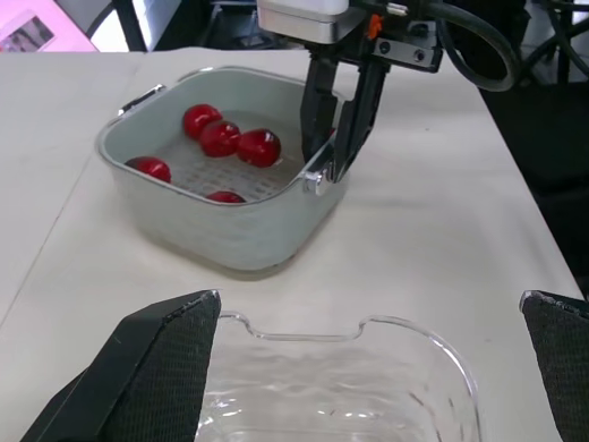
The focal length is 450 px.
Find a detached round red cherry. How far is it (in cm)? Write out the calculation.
Position in the image: (259, 146)
Opposite edges: (238, 148), (280, 148)
Apparent size = 280 - 238 = 42 px
Actual size ≈ 3.1 cm
Distance = focal length * actual size / apparent size = 450 * 3.1 / 42 = 33.2 cm
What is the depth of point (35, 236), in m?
0.33
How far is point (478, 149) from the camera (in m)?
0.41
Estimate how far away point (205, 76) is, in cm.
35.1
